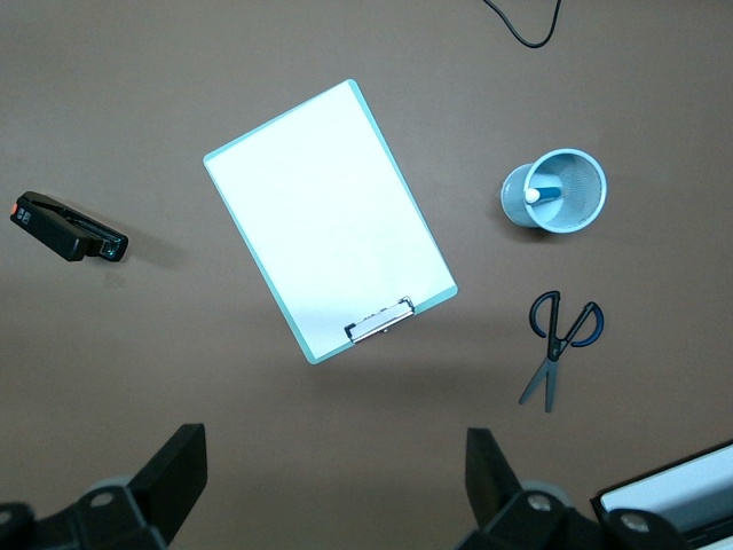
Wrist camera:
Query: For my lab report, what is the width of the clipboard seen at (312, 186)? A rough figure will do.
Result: The clipboard seen at (312, 186) measures 0.22 m across.
